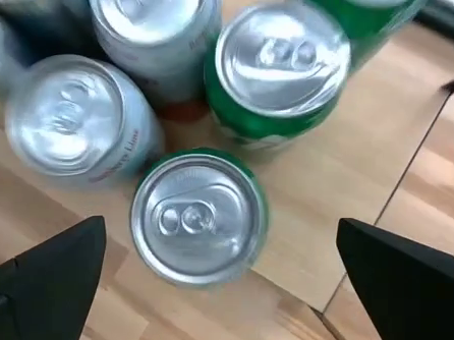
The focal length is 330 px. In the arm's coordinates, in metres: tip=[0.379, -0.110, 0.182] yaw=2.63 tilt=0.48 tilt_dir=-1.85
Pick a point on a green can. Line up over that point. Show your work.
Green can: at (372, 11)
Where the gripper would land: (232, 225)
Error right in the image ≈ 0.061 m
Error up in the image ≈ 0.092 m
Image right, in the arm's axes = (cos(yaw), sin(yaw)) = (cos(2.63), sin(2.63)) = (-0.872, 0.490)
Image up, in the arm's axes = (-sin(yaw), cos(yaw)) = (-0.490, -0.872)
Move = error right × image right + error up × image up = 0.061 × (-0.872, 0.490) + 0.092 × (-0.490, -0.872) = (-0.098, -0.050) m
Target = tip + move = (0.379, -0.110) + (-0.098, -0.050) = (0.281, -0.160) m
Length of the move = √((-0.098)² + (-0.050)²) = 0.110 m
Lined up already (within 0.02 m)? 0.110 ≥ 0.02, so no
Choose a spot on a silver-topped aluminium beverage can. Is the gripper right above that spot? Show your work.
Silver-topped aluminium beverage can: at (84, 133)
Where the gripper would land: (232, 225)
Error right in the image ≈ -0.065 m
Error up in the image ≈ 0.039 m
Image right, in the arm's axes = (cos(yaw), sin(yaw)) = (cos(2.63), sin(2.63)) = (-0.872, 0.490)
Image up, in the arm's axes = (-sin(yaw), cos(yaw)) = (-0.490, -0.872)
Move = error right × image right + error up × image up = -0.065 × (-0.872, 0.490) + 0.039 × (-0.490, -0.872) = (0.038, -0.066) m
Target = tip + move = (0.379, -0.110) + (0.038, -0.066) = (0.417, -0.176) m
Length of the move = √(0.038² + (-0.066)²) = 0.076 m
Lined up (within 0.02 m)? 0.076 ≥ 0.02, so no
